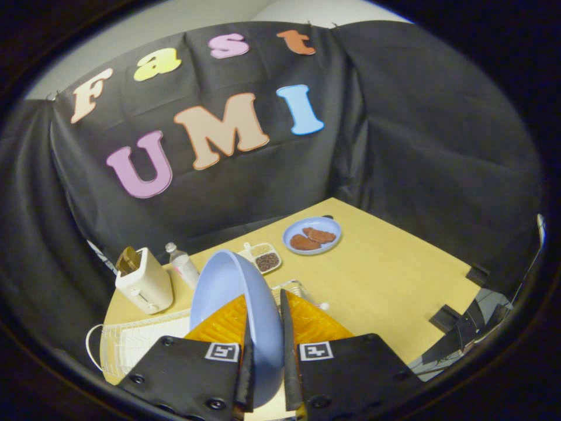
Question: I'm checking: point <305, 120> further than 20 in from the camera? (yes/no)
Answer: yes

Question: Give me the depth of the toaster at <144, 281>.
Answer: 40.0 cm

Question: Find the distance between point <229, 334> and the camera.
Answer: 7.7 cm

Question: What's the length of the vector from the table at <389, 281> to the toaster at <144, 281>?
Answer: 65.1 cm

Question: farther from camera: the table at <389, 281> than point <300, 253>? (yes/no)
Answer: no

